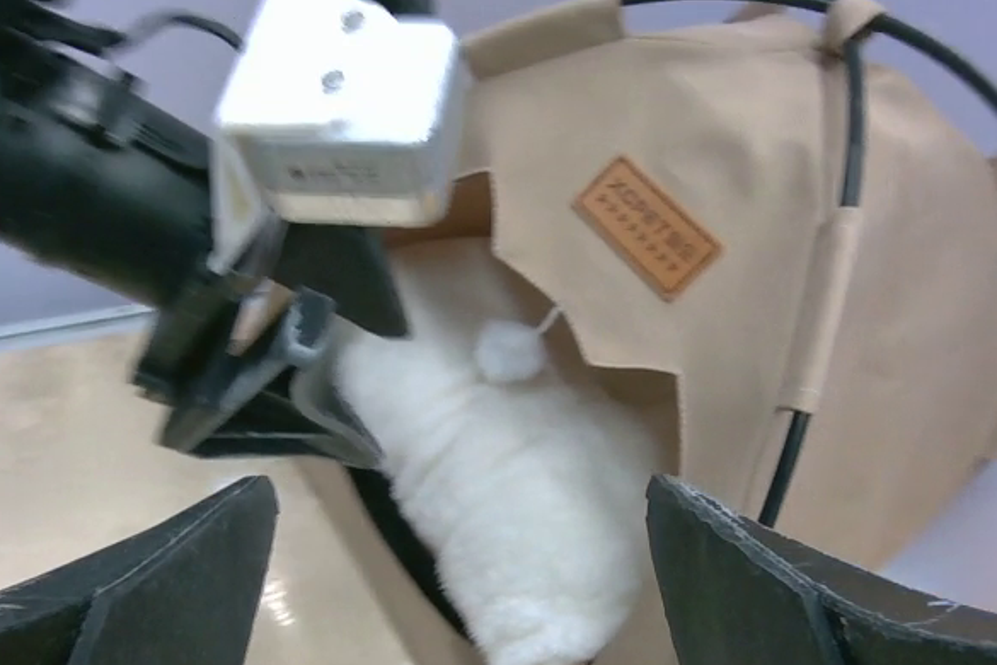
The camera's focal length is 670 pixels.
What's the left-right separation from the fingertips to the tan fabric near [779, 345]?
0.12 metres to the right, roughly.

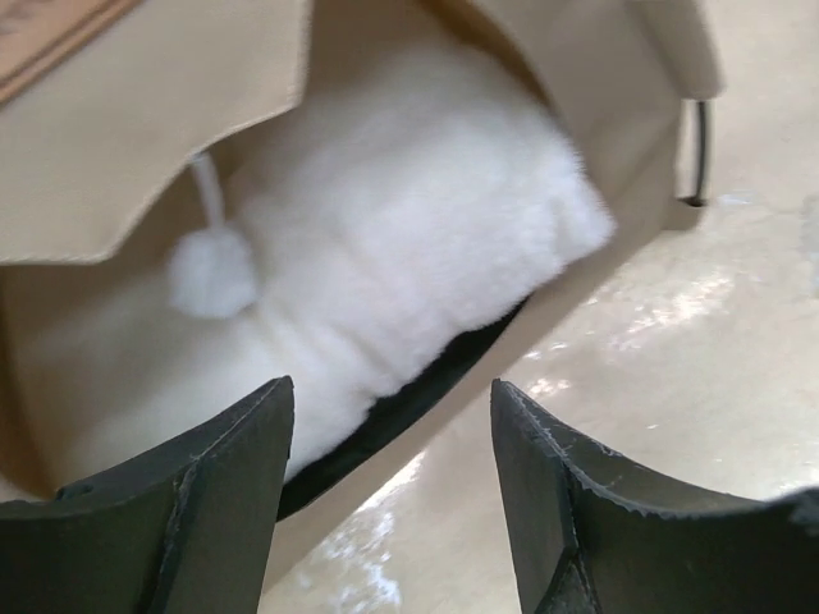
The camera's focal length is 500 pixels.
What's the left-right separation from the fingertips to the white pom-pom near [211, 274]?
0.08 metres to the left, roughly.

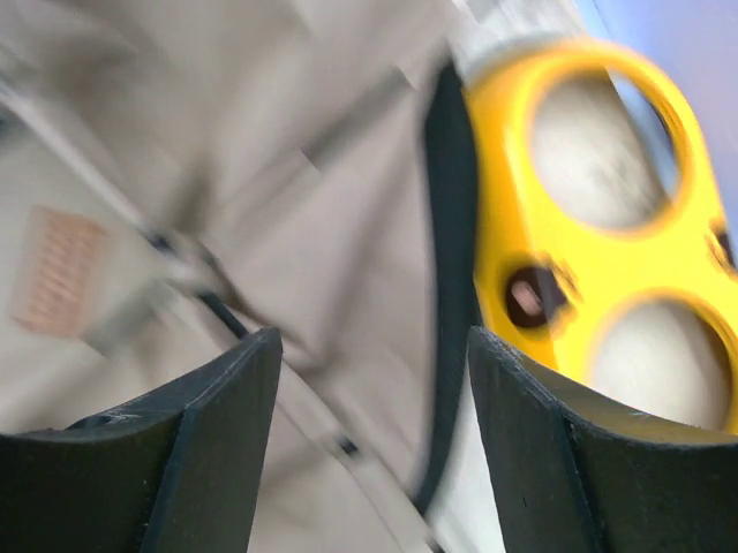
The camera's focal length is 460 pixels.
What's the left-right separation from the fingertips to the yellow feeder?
0.12 metres to the right, roughly.

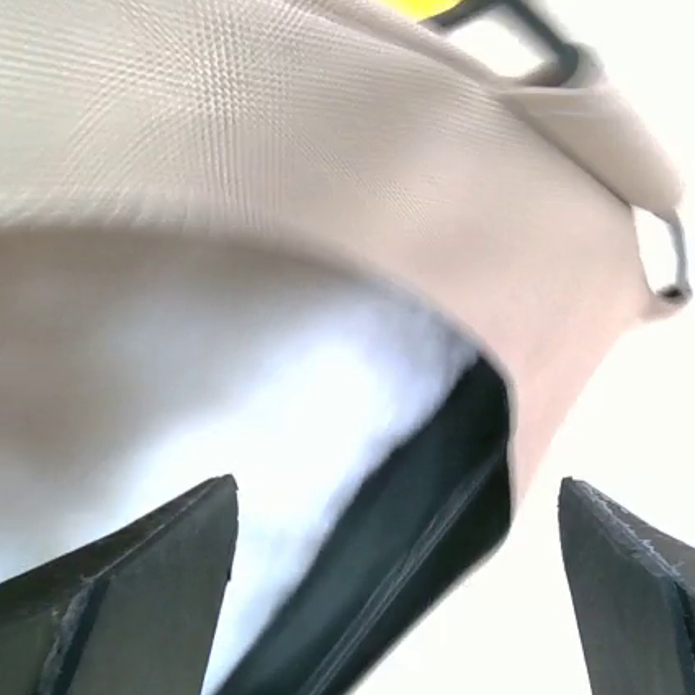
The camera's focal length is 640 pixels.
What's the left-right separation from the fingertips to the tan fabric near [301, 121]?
0.01 metres to the left, roughly.

